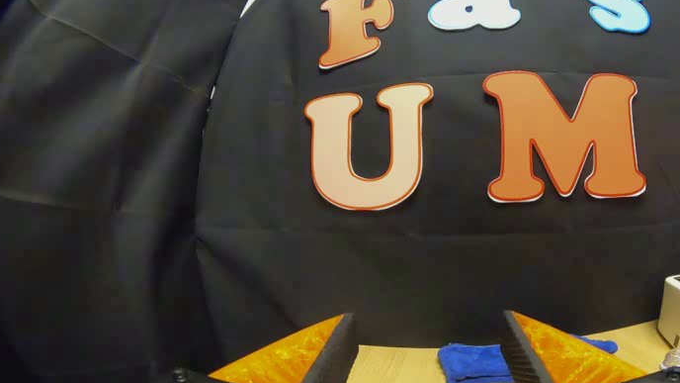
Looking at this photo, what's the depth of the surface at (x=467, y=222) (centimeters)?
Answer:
~64 centimeters.
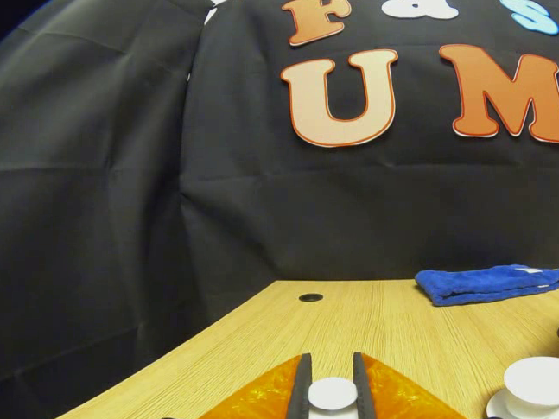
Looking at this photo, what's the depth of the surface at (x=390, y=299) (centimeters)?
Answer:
~56 centimeters.
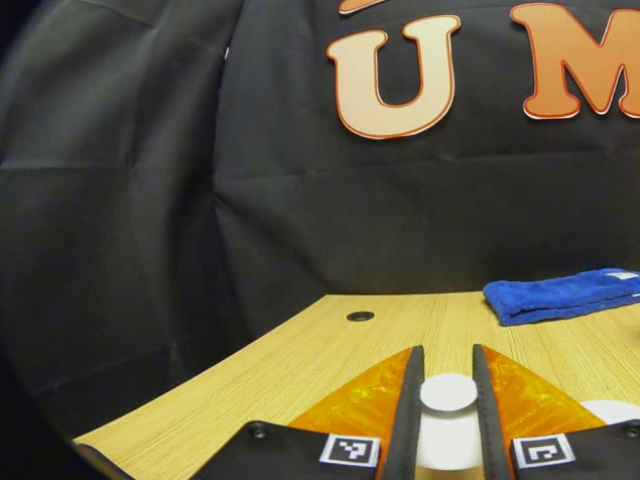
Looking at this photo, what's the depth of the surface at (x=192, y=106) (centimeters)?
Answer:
~68 centimeters.
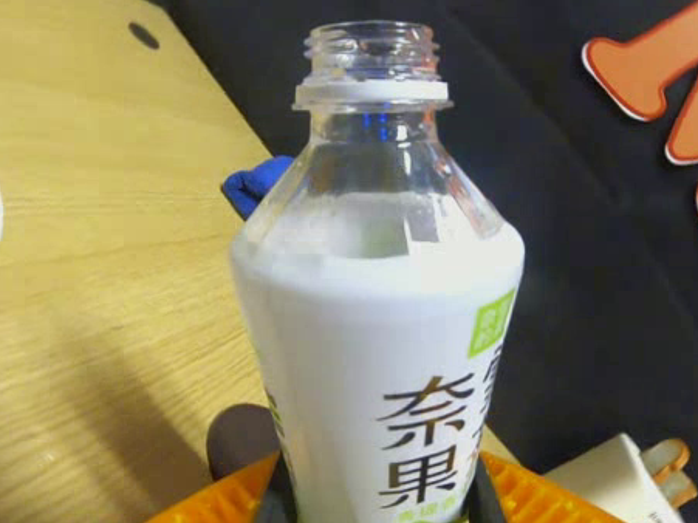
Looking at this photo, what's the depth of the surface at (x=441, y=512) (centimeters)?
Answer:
~10 centimeters.
